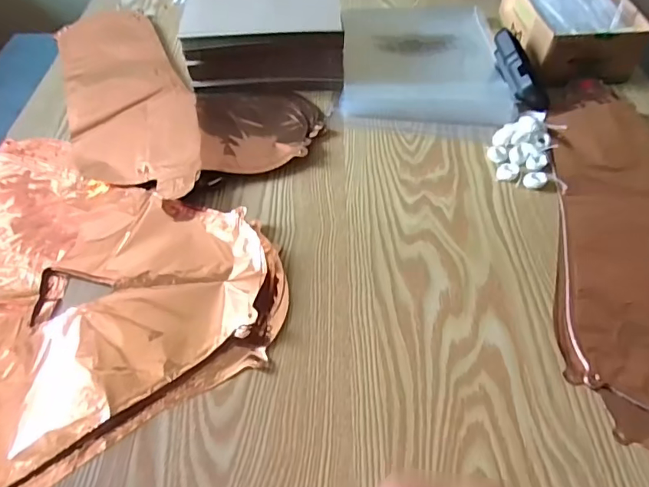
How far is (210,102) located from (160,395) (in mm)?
367

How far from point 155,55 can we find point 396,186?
402 millimetres

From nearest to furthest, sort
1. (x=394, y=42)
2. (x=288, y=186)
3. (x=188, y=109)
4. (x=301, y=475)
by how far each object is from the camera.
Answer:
(x=301, y=475) < (x=288, y=186) < (x=188, y=109) < (x=394, y=42)

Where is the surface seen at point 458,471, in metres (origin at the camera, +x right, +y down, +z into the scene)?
(0.092, 0.156, 0.336)

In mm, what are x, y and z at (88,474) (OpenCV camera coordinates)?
(-164, 160, 338)

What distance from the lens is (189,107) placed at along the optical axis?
0.58 meters

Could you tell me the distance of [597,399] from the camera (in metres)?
0.37

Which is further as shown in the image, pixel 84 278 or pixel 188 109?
pixel 188 109

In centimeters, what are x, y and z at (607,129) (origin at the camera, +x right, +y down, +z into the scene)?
(32.6, -13.1, 55.0)

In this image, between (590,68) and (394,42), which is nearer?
(590,68)

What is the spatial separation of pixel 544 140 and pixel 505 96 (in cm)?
8.3

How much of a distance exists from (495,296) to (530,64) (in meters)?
0.36

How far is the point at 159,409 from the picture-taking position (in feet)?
1.20

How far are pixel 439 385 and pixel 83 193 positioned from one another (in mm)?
394

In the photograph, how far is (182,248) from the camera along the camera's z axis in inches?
17.96

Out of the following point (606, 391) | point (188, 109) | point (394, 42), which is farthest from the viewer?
point (394, 42)

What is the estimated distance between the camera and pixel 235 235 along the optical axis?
0.45 m

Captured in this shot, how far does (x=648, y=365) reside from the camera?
375 mm

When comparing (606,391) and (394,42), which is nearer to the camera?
(606,391)

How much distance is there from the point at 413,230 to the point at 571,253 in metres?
0.15

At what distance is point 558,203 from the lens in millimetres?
492

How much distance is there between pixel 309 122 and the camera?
0.57 m

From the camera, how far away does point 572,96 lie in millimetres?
595
